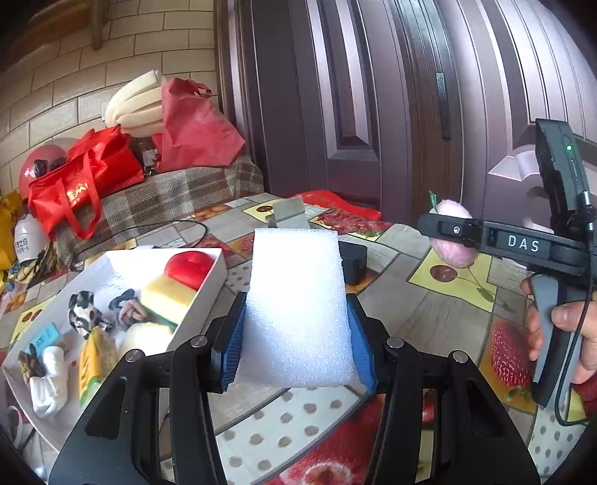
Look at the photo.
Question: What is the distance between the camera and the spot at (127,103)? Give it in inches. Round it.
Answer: Roughly 19 inches from the viewpoint.

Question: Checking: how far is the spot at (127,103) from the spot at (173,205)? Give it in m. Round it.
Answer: roughly 0.39 metres

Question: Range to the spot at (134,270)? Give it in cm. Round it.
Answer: 31 centimetres or so.

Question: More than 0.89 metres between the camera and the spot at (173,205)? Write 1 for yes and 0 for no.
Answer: 0

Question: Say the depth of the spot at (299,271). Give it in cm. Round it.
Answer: Around 12 centimetres.

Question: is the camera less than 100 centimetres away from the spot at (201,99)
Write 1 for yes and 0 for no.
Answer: 1

